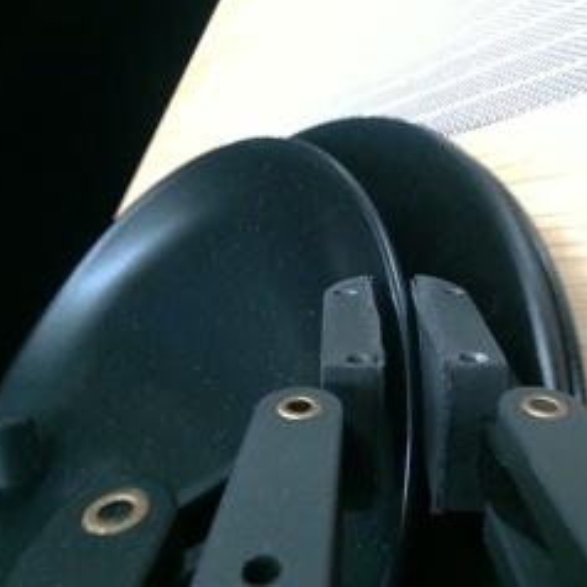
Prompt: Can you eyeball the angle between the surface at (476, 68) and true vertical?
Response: Approximately 89°

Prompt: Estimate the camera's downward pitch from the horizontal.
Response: Approximately 32°

